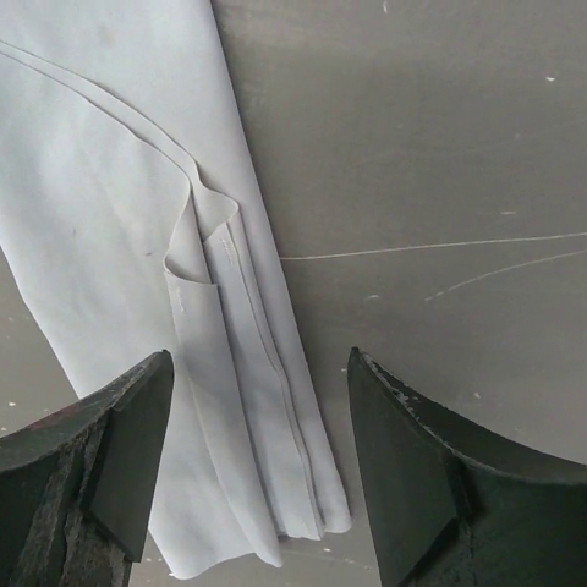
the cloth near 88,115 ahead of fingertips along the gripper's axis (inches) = 1.8
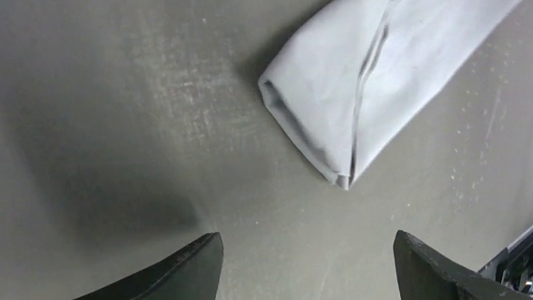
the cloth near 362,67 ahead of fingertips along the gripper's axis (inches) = 3.2
